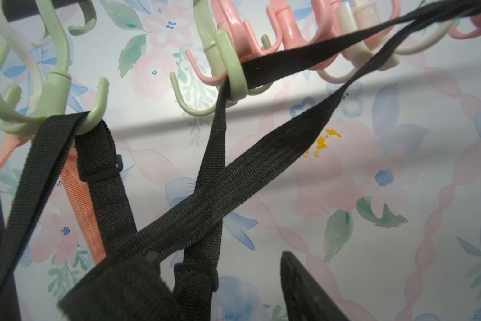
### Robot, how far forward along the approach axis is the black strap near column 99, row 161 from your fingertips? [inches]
2.5 inches

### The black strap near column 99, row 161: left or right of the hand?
left

